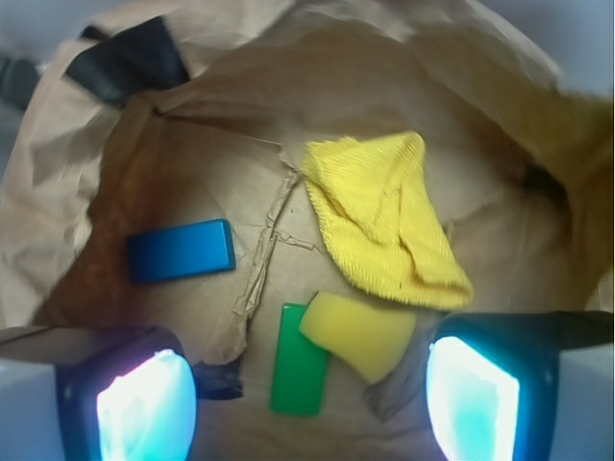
the crumpled brown paper bag floor @ (202, 183) z distance from camera = 20.0 cm
the point at (386, 184) depth from viewpoint = 17.4 cm
the crumpled brown paper bag floor @ (202, 183) to the point at (450, 224) straight line = 15.1 cm
the point at (177, 164) to the point at (602, 276) dist = 21.8 cm
